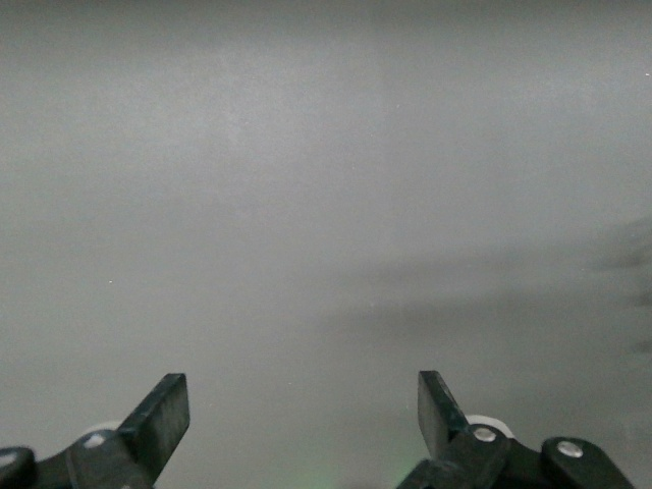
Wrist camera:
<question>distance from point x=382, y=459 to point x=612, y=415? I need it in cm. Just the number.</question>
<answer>39.0</answer>
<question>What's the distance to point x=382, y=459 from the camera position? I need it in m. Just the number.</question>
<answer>0.665</answer>
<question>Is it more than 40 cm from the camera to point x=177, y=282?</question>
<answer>yes</answer>
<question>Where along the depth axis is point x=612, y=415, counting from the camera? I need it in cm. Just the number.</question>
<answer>65.0</answer>
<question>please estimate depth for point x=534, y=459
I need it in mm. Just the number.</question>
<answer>101</answer>
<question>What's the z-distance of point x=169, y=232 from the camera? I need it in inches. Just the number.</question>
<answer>23.1</answer>
